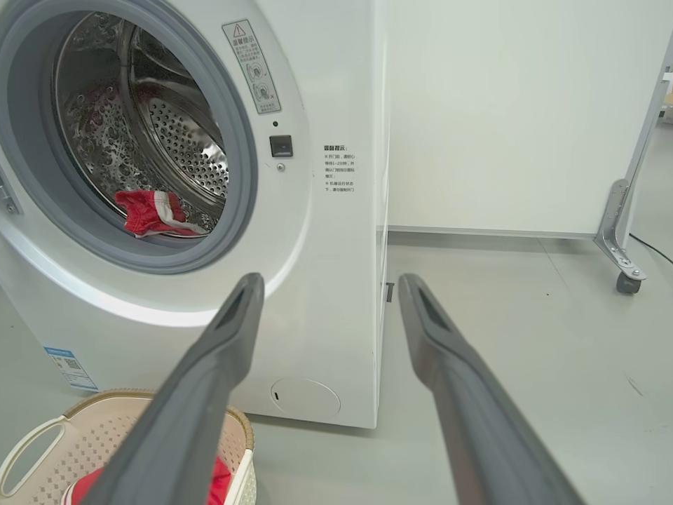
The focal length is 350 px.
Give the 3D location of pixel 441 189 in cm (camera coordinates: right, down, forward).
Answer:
(27.4, -16.5, 91.6)

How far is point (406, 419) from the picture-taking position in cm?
56.3

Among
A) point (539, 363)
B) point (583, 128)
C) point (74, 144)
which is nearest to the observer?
point (74, 144)

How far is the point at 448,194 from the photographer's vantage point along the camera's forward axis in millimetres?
921

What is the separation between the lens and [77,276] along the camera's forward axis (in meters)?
0.459

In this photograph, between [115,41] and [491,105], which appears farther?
[491,105]

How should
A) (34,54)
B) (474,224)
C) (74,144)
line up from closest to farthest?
(34,54) → (74,144) → (474,224)

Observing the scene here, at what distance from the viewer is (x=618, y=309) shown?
0.776 meters

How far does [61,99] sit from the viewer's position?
1.384ft

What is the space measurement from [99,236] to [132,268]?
0.060 m

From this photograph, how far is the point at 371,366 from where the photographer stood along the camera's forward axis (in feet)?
1.453

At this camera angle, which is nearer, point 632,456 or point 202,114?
point 632,456

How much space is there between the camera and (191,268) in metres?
0.417

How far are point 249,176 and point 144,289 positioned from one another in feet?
0.789

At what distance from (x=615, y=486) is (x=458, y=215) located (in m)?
0.641

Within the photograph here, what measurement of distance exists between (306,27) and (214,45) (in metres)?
0.085

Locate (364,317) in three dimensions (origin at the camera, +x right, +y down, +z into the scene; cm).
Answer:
(3.2, 7.4, 40.1)

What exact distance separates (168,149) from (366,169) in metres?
0.561

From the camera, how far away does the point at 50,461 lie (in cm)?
39.6

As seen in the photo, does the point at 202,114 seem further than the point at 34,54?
Yes

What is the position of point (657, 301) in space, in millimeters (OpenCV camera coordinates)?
(725, 110, 791)

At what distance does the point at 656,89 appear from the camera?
716mm

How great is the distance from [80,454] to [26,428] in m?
0.242
